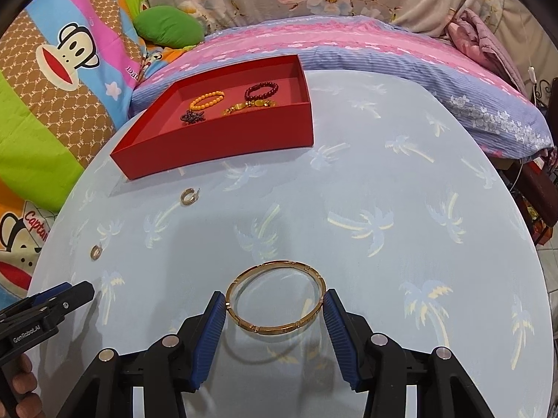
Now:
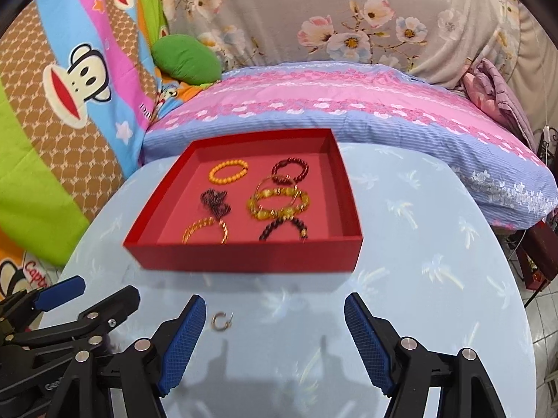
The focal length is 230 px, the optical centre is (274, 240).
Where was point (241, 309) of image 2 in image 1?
[208, 185]
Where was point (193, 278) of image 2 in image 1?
[170, 173]
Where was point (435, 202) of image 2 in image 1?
[401, 104]
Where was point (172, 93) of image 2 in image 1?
[157, 57]
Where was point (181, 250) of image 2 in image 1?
[157, 144]
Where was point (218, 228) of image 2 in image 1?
hidden
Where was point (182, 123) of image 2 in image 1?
[166, 76]
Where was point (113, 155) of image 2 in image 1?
[104, 110]
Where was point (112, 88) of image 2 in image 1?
[100, 55]
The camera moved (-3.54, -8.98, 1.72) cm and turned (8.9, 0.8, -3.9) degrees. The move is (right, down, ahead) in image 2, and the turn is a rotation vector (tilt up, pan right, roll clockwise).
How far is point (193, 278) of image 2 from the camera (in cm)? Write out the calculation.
Same point in image 1: (170, 173)
Lens distortion: too large to triangulate
Depth by eye ≈ 23.3 cm
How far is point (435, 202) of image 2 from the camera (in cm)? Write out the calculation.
Same point in image 1: (401, 104)
Lens distortion: too large to triangulate
Depth by eye ≈ 26.4 cm
